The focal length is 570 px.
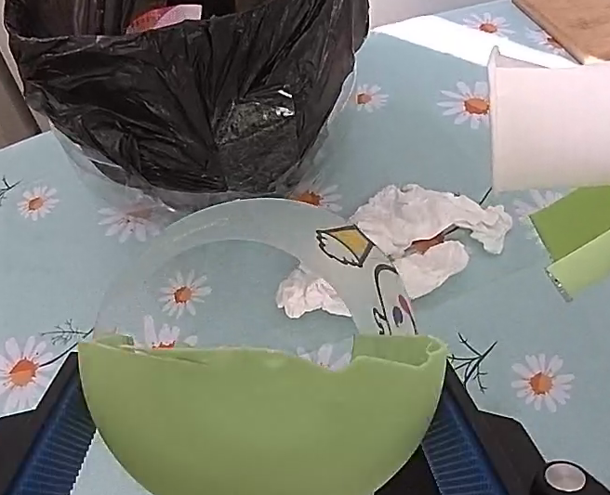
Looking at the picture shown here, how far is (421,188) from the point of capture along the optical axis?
43.1 centimetres

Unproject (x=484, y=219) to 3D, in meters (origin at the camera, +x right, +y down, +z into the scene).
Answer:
(0.132, -0.019, 0.404)

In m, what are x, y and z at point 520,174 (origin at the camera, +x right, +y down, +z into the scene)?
(0.086, -0.028, 0.215)

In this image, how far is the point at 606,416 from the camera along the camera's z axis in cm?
31.6

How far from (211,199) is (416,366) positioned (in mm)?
279

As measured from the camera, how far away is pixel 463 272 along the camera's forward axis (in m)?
0.387

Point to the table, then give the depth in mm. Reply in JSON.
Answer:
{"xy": [581, 432], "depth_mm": 312}

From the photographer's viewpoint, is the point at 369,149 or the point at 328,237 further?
the point at 369,149

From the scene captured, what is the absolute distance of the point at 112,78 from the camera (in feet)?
0.900

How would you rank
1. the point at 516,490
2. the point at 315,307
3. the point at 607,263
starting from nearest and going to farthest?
the point at 516,490 < the point at 607,263 < the point at 315,307

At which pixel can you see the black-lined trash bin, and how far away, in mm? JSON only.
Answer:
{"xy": [186, 42], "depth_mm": 266}

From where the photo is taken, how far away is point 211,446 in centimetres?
8.7

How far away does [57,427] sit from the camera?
88mm

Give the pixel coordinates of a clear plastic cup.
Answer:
[256, 348]

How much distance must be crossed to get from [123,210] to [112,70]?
19.3 cm

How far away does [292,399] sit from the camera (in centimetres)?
8.9

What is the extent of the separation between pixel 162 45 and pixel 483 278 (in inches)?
10.11

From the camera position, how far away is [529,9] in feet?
1.811

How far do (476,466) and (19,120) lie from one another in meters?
1.586

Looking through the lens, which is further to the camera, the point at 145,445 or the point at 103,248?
the point at 103,248

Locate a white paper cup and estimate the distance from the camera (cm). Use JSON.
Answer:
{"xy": [581, 125], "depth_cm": 19.9}
